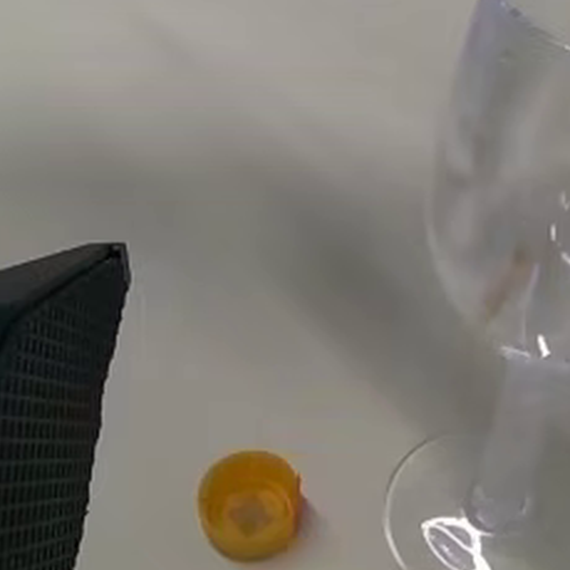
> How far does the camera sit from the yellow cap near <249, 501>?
About 293mm.
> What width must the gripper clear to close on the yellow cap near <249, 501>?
About 30mm.
